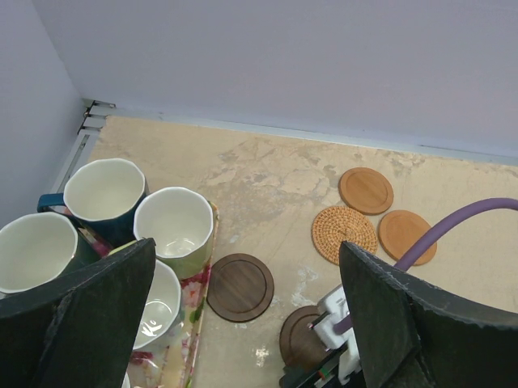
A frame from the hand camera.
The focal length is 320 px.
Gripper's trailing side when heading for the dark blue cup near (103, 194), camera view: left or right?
right
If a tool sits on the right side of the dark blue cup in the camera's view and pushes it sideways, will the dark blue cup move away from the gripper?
yes
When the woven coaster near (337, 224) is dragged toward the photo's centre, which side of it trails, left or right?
right
